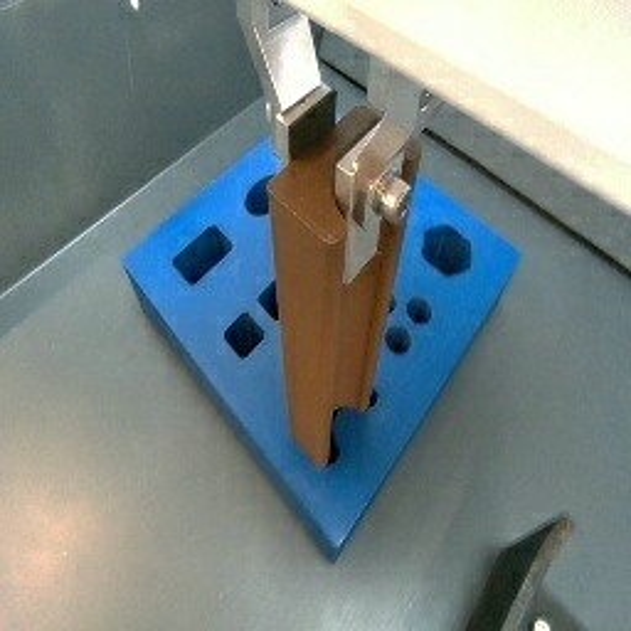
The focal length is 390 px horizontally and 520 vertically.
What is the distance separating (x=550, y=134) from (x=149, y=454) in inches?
11.49

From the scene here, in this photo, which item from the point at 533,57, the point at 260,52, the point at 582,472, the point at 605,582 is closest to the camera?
the point at 533,57

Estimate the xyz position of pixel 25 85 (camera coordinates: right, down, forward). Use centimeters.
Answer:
(-23.0, -14.1, 31.0)

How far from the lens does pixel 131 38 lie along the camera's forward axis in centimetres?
35.4

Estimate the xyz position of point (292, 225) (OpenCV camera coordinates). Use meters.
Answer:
(-0.005, -0.021, 0.120)

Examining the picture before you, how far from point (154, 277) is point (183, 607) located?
174mm

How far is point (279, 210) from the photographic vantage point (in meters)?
0.12

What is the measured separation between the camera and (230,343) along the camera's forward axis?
28.3 centimetres

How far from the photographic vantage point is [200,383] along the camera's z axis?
0.29 m

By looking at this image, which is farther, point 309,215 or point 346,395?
point 346,395

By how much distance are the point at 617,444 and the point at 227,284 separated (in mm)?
313

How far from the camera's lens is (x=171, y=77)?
1.288 feet

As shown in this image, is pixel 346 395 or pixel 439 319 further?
pixel 439 319

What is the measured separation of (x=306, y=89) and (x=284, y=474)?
168 millimetres

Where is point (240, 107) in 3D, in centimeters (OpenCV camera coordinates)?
(-8.3, -18.9, 46.5)

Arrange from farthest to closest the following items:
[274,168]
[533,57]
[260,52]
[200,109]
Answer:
[200,109] > [274,168] > [260,52] > [533,57]

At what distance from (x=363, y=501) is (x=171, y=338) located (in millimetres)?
170

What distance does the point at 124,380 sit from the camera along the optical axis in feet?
1.02

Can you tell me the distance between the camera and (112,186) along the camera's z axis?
38.8cm

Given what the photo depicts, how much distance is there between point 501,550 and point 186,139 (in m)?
0.42

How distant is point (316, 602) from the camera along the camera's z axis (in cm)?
24.6

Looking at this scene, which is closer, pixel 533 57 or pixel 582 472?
pixel 533 57

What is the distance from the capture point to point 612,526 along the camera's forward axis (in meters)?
0.27
